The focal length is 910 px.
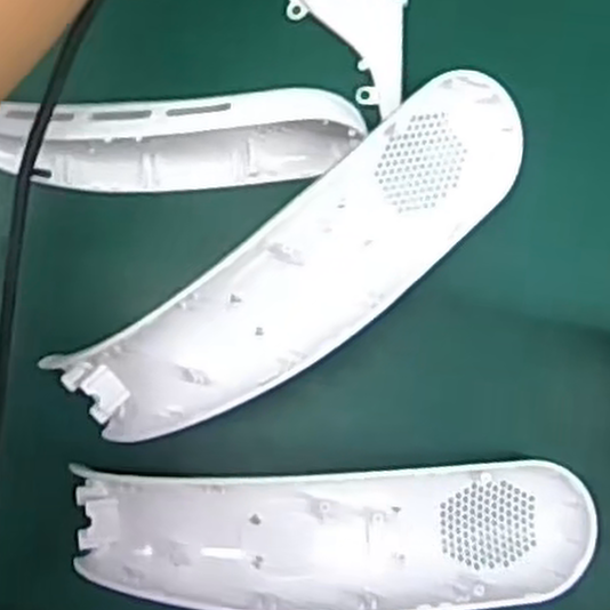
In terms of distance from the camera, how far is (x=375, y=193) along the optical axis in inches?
13.76

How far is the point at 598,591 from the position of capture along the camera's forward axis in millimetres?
353

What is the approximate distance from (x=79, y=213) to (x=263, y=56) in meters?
0.102

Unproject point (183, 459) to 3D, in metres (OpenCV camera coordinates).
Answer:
(-0.050, 0.064, 0.369)

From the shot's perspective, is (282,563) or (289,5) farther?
(289,5)

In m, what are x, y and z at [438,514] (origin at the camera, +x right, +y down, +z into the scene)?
(0.050, 0.080, 0.343)

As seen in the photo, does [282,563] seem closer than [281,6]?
Yes

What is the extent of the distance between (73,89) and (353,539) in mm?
212

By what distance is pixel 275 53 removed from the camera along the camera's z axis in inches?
14.69

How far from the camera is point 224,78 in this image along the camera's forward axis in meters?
0.376

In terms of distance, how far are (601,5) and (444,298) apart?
141 millimetres

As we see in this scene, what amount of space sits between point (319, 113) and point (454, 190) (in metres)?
0.065

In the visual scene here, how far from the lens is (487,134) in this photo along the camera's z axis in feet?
1.174

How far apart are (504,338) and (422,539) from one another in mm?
85

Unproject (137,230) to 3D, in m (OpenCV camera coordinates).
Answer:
(-0.073, -0.032, 0.397)

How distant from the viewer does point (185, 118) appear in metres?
0.327

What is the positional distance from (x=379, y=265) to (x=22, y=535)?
0.186 metres

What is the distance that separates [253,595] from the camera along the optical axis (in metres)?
0.320

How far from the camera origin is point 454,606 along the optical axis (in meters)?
0.322

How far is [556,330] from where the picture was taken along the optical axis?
35.8 centimetres

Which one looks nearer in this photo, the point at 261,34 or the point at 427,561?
the point at 427,561
